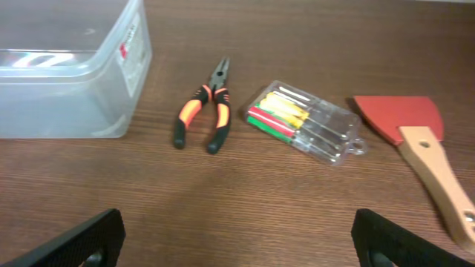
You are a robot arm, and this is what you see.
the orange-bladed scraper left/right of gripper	Right
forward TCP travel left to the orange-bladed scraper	19 centimeters
